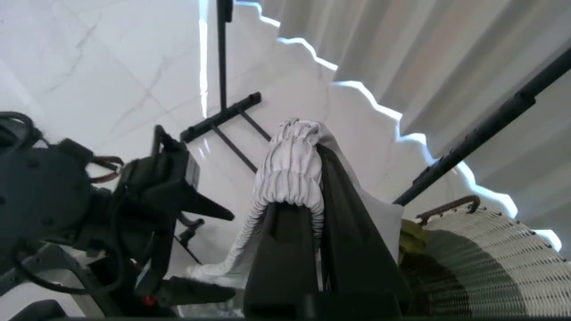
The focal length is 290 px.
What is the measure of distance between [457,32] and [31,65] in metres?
1.689

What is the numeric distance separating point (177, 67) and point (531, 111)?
1.417 metres

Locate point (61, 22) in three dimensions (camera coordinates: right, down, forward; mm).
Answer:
(-1067, -663, 1366)

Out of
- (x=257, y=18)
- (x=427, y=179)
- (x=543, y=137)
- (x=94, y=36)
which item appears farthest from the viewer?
(x=257, y=18)

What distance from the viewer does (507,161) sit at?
110.6 centimetres

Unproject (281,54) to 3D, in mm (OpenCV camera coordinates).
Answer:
(-10, -559, 1521)

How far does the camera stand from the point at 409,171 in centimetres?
125.0

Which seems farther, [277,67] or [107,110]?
[277,67]

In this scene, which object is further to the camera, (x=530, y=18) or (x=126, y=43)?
(x=126, y=43)

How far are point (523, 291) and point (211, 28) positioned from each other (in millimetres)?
1647

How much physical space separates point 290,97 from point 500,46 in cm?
80.9

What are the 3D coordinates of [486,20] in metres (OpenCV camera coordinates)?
(0.652, -0.448, 0.912)

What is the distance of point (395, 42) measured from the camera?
1.194 m

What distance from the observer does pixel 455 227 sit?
28.44 inches

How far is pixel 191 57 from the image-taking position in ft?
4.592

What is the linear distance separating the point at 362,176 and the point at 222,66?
2.289 feet

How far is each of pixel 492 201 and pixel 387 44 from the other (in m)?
0.817

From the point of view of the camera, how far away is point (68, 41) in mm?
1313

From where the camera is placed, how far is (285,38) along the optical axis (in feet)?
5.172

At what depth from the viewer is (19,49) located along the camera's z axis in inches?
48.59

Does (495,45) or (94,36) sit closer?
(495,45)

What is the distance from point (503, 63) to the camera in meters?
0.943

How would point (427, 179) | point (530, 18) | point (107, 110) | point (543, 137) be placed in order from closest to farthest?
1. point (427, 179)
2. point (530, 18)
3. point (543, 137)
4. point (107, 110)
